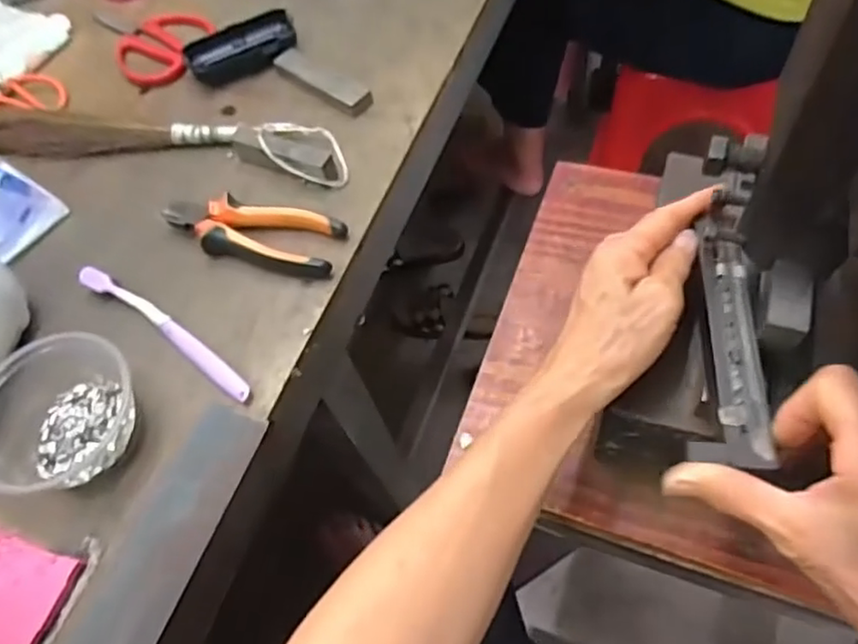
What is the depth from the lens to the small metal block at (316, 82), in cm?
60.4
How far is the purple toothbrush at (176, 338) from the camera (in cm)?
48.0
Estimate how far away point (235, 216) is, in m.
0.506
